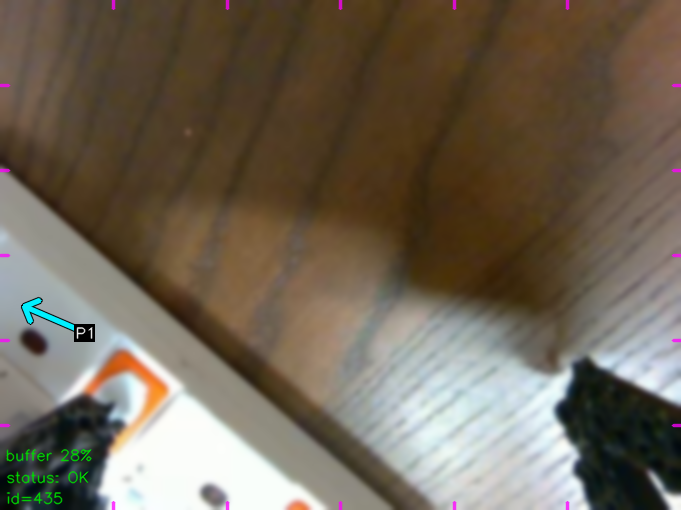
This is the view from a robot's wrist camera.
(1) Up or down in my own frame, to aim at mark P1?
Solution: up
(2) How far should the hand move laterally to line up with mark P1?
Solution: 2.6 inches to the left
